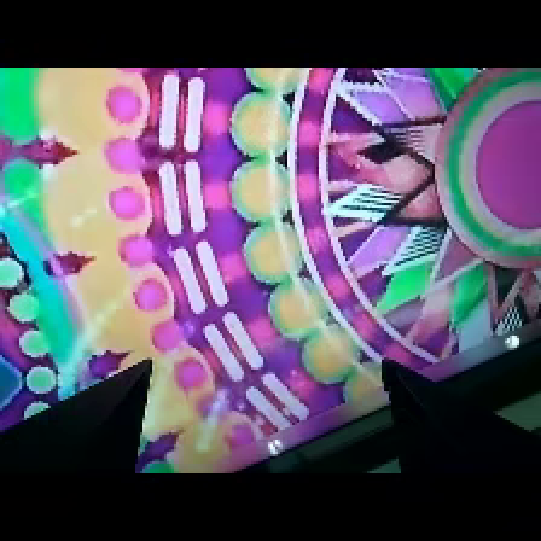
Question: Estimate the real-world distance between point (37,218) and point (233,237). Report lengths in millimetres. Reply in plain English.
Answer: Somewhere around 102 millimeters.

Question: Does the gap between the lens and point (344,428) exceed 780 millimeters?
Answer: no

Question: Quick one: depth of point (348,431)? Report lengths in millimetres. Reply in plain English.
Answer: I'd estimate 347 millimeters.

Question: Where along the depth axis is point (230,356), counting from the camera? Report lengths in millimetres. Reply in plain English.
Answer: Maybe 329 millimeters.

